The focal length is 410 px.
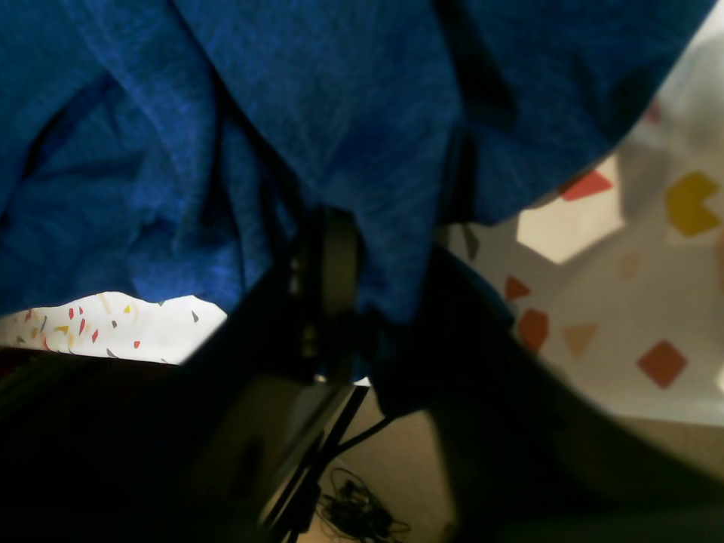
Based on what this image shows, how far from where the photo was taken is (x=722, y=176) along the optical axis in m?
0.07

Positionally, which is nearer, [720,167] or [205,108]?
[720,167]

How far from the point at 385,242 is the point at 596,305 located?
5.3 cm

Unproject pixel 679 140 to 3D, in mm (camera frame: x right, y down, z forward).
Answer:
(59, -24, 77)

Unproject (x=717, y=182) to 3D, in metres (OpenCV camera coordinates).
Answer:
(0.066, -0.017, 0.076)

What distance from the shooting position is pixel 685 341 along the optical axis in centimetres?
9.1

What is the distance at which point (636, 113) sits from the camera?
74 millimetres

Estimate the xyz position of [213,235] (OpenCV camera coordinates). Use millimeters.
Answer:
(-50, -12, 138)

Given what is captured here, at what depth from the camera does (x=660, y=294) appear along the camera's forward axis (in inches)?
3.53

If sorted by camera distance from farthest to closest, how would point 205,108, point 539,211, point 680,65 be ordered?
1. point 205,108
2. point 539,211
3. point 680,65

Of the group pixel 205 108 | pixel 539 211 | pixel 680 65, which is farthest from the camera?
pixel 205 108

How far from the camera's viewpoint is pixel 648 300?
9.1 cm

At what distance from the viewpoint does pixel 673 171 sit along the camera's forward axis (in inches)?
3.11

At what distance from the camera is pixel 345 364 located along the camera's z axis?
0.318 ft

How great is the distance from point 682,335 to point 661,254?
0.79 inches

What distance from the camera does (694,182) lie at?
0.08 meters

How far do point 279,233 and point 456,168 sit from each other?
60 millimetres

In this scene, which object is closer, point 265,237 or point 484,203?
point 484,203

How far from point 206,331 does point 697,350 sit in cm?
18.5

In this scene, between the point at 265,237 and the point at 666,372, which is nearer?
the point at 666,372

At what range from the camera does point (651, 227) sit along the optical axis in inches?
3.36
